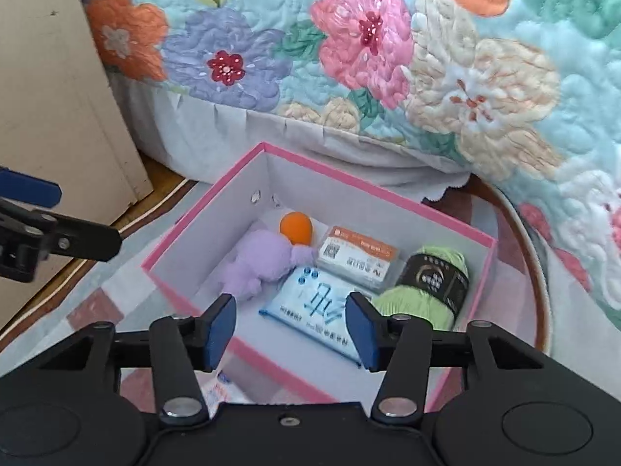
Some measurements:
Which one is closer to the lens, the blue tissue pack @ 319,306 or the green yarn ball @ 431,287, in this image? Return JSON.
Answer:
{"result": "green yarn ball"}
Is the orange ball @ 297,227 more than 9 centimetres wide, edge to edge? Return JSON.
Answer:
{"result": false}
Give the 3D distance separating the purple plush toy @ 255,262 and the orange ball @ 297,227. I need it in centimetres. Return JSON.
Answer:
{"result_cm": 6.7}
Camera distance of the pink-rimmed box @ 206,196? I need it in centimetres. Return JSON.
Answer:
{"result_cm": 37.6}
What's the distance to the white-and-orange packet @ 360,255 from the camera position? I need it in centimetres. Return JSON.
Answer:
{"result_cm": 39.9}
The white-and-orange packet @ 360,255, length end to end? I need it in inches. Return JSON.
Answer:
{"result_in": 3.3}
